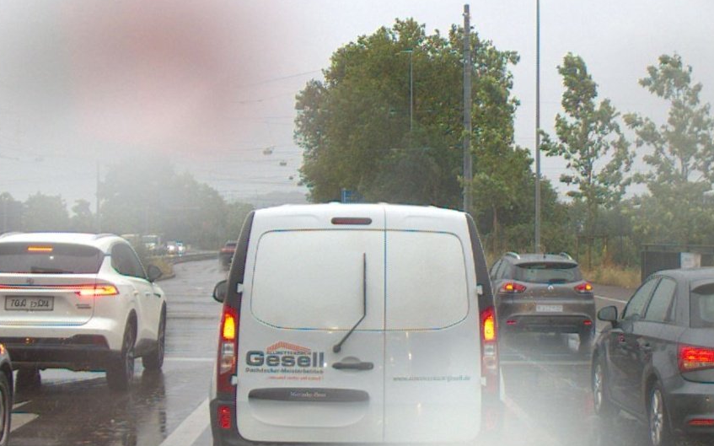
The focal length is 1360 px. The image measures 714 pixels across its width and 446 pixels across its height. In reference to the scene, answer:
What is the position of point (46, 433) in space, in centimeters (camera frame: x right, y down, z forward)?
(-321, 208, 1417)

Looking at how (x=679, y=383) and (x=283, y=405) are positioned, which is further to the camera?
(x=679, y=383)

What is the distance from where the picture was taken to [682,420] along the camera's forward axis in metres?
9.76

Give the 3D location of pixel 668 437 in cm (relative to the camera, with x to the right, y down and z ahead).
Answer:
(236, 155, 1022)

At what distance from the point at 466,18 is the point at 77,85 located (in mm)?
54058

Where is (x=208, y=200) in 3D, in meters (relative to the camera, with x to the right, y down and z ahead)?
(-0.83, -0.12, 7.65)

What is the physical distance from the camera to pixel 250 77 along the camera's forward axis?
25.1 feet

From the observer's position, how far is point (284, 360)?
25.0 feet

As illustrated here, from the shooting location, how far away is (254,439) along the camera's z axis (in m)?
7.60

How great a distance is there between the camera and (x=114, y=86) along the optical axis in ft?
47.1

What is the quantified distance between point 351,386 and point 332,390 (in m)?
0.11

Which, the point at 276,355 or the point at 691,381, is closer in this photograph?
the point at 276,355

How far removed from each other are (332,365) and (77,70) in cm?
761

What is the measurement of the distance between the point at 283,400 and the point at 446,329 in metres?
0.99

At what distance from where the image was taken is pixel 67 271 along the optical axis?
14.2 metres

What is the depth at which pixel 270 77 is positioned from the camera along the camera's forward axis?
300 inches

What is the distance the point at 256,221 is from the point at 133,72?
707 centimetres

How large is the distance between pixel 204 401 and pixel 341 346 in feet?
2.70

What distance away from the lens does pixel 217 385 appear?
7.73 m

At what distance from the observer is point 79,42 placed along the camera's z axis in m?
14.4
